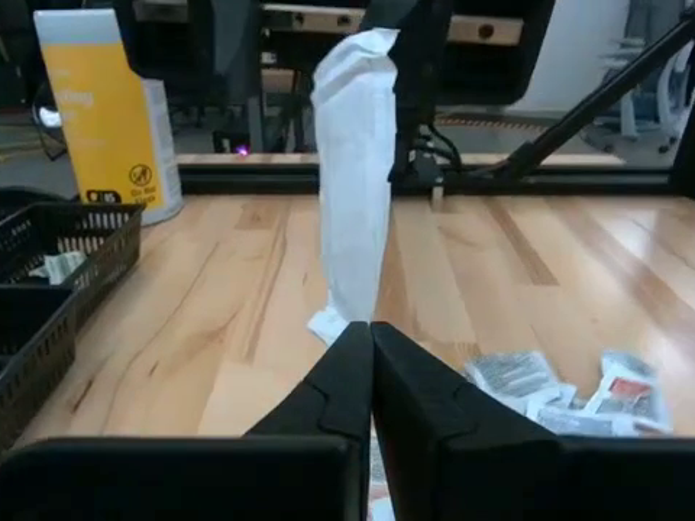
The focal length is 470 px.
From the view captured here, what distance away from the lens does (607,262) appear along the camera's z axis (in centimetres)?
44.1

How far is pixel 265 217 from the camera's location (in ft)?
1.750

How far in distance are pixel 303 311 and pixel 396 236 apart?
163 mm

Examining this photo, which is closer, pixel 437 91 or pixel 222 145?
pixel 437 91

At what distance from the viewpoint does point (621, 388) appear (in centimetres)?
28.4

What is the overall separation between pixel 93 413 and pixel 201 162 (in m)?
0.502

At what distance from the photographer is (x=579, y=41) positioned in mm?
3844

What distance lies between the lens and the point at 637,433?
25.7 centimetres

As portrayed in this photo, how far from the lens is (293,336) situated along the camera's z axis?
0.341 m

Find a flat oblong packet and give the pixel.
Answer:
(352, 188)

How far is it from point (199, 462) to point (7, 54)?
20.342 feet

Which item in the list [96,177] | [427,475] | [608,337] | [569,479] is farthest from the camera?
[96,177]

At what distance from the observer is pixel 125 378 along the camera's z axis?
298mm

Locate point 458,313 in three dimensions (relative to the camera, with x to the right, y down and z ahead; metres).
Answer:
(0.085, 0.041, 0.366)

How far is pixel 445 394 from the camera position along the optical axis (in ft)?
0.231

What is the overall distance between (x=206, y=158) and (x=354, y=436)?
29.12 inches

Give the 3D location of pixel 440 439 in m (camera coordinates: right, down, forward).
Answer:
(0.012, 0.023, 0.060)

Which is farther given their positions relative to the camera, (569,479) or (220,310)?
(220,310)
